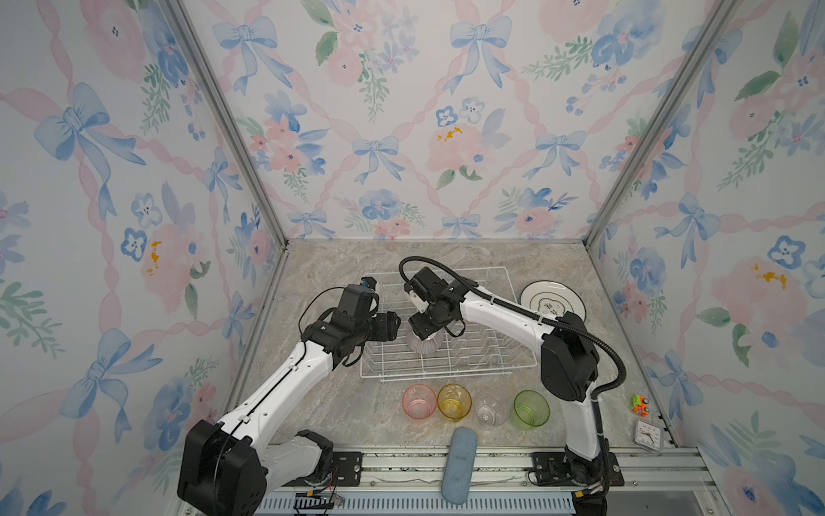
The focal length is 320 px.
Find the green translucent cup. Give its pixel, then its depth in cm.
(530, 409), 83.7 cm
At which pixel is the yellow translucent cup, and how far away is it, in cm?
(454, 400), 84.9 cm
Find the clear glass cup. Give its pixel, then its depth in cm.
(493, 410), 83.4 cm
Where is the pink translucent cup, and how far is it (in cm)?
(419, 401), 85.3 cm
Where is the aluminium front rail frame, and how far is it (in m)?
(315, 474), 0.648 m
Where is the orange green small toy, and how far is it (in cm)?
(639, 403), 83.2 cm
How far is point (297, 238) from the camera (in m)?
1.255
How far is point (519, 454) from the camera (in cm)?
78.9
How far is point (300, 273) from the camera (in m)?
1.131
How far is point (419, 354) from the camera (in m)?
0.919
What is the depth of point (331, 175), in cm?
104.9
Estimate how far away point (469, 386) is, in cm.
88.4
